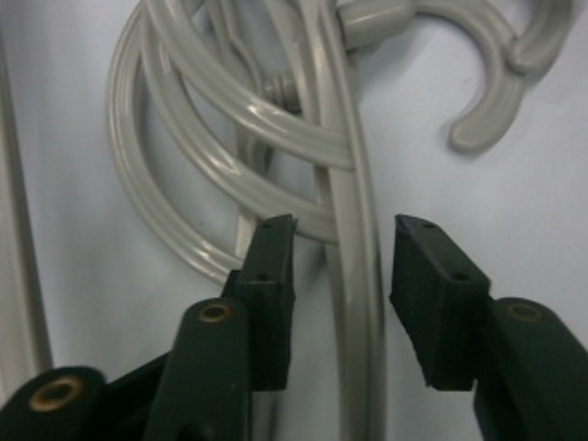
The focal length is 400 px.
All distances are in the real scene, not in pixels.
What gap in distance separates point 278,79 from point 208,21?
1.54 inches

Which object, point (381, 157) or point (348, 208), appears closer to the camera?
point (348, 208)

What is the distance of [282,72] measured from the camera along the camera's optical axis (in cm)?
12.8

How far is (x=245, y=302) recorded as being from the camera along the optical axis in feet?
0.229

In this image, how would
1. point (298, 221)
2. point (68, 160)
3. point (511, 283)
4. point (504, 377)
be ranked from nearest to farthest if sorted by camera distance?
point (504, 377) → point (298, 221) → point (511, 283) → point (68, 160)

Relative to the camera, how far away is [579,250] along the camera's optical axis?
114mm

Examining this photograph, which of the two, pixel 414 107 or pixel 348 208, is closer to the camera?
pixel 348 208

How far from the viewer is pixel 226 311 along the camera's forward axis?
0.067 meters

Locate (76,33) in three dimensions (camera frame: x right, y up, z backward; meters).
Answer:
(-0.081, 0.070, -0.151)

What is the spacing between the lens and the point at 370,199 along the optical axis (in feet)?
0.329

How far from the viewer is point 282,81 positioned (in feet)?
0.415

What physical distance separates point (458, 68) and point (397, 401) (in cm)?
10.7

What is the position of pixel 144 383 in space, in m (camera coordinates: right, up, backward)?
(-0.024, -0.026, -0.063)

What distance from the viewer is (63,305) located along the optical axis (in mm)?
129

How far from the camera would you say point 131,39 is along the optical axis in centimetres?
13.9

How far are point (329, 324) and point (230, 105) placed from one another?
0.068 m

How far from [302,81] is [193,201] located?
0.169 ft
